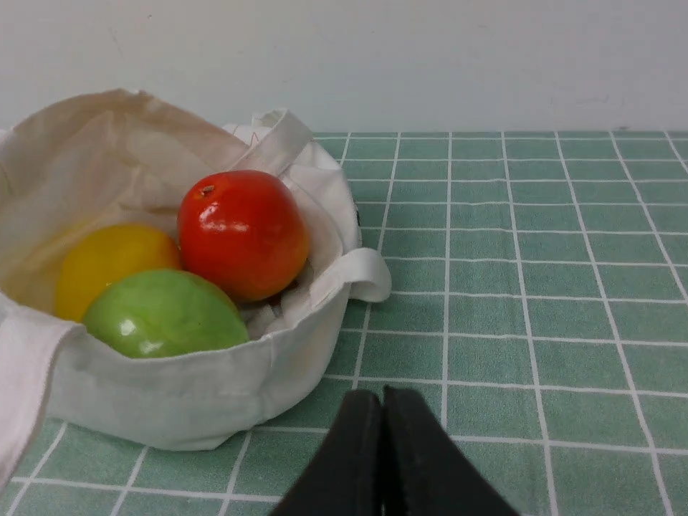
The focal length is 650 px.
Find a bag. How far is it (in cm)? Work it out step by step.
Position in the image: (97, 165)
Edge pixels: (54, 103), (154, 447)
Size in pixels = sqrt((154 - 54)^2 + (447 - 103)^2) = 358 px
True size ≈ 16.8 cm
Distance = focal length * true size / size in pixels = 650 * 16.8 / 358 = 30.5 cm
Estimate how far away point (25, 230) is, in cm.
29.8
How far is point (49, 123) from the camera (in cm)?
30.8
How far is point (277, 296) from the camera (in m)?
0.373
